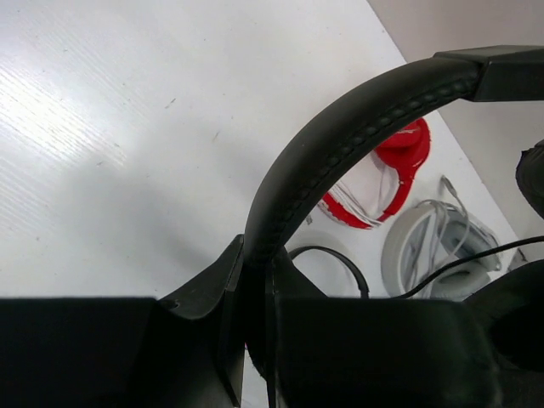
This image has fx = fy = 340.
<question>does the camera sit more than 0.053m from the padded headband at (340,127)
Answer yes or no.</question>
<answer>Yes.</answer>
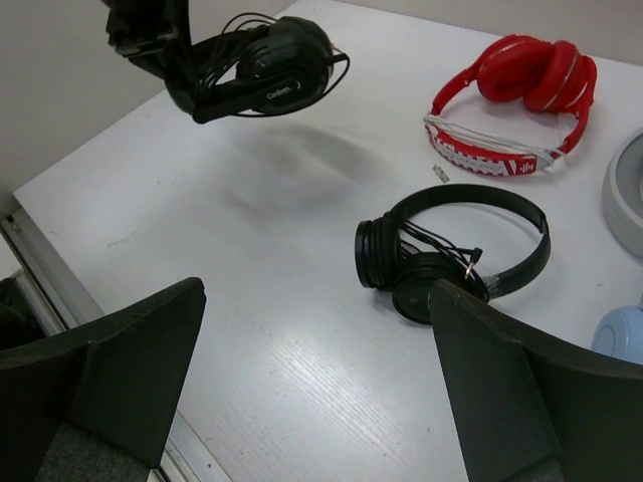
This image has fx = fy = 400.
<question>does the camera sit more than 0.2m from the headphones at (266,75)
Answer yes or no.</question>
<answer>Yes.</answer>
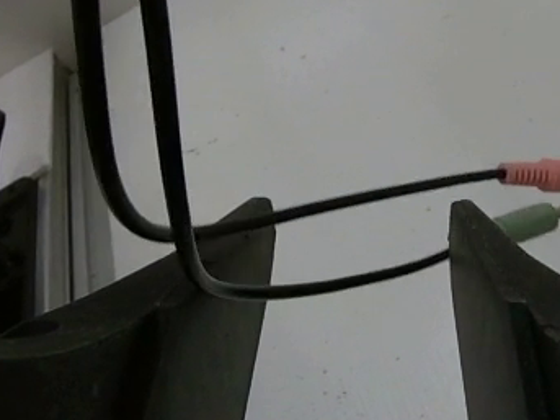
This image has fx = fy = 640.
<question>does the camera sit more than 0.2m from the spot at (422,399)
Answer yes or no.</question>
<answer>Yes.</answer>
